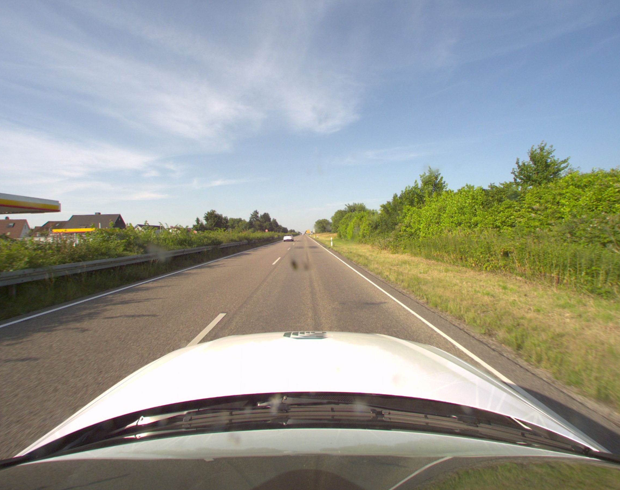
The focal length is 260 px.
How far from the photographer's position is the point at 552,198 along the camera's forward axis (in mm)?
12837

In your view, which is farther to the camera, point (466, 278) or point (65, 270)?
point (466, 278)

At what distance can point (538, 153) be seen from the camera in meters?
15.5

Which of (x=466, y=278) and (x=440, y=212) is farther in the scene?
(x=440, y=212)

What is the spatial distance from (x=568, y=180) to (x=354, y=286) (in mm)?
12227

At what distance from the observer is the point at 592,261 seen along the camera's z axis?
24.1ft

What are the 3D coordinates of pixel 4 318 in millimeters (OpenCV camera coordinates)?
(-5781, 1366, 4843)

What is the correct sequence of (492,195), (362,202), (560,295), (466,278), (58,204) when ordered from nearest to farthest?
(560,295) < (466,278) < (492,195) < (58,204) < (362,202)

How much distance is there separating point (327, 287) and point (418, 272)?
179 inches

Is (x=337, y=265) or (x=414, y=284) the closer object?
(x=414, y=284)

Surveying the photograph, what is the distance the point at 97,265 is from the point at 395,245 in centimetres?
1790

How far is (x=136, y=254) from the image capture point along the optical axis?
9794 mm

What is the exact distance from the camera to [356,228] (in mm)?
35256

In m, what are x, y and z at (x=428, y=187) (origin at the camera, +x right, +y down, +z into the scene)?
(9.56, -4.62, 21.38)

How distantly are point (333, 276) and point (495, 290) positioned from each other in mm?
4654

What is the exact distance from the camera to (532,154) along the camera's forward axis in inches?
632

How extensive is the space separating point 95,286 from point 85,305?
1.95 metres

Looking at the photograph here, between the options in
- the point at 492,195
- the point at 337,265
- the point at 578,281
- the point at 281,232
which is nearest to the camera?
the point at 578,281

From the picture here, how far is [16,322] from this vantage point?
461 centimetres

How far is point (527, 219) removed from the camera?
1248cm

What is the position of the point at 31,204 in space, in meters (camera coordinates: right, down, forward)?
(-24.82, -3.56, 22.39)

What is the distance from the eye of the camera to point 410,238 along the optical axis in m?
20.7

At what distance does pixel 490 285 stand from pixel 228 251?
17659 mm
